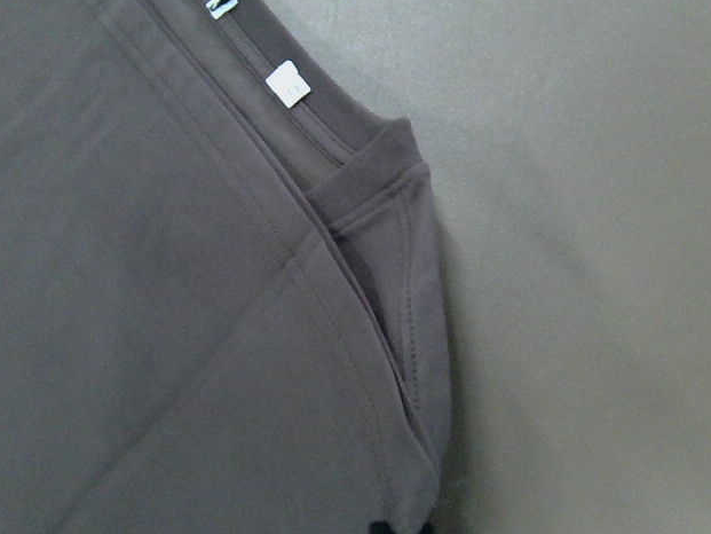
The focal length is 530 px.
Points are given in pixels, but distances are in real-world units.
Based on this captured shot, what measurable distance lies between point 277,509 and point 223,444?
0.033m

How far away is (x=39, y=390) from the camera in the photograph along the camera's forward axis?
23.7cm

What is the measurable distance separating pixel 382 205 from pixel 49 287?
15.8 centimetres

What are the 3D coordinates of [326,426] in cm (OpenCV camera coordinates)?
(-1.1, 6.0, 20.0)

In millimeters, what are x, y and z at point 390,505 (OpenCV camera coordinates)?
(12, 79, 175)

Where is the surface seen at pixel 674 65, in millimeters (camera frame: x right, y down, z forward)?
(120, -75, 197)

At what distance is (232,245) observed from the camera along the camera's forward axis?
22.1 centimetres

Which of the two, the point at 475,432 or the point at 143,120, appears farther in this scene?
the point at 143,120

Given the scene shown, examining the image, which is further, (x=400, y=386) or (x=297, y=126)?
(x=297, y=126)

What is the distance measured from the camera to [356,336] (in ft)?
0.640

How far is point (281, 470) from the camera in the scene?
205mm

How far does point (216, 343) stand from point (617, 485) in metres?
0.160

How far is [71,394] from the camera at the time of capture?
0.234 metres

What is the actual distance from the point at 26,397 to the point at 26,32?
17.3cm

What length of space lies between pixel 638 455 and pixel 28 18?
32.7cm

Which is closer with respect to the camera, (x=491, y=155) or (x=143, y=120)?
(x=491, y=155)

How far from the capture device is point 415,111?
21.5 cm

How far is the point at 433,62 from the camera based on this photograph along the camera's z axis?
21.6cm

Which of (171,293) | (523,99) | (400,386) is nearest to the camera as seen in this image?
(400,386)

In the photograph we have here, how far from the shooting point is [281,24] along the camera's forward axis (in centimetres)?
23.0

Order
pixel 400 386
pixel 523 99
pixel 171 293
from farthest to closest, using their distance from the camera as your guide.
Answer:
pixel 171 293 → pixel 523 99 → pixel 400 386

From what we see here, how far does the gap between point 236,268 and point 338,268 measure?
47mm

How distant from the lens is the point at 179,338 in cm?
22.5
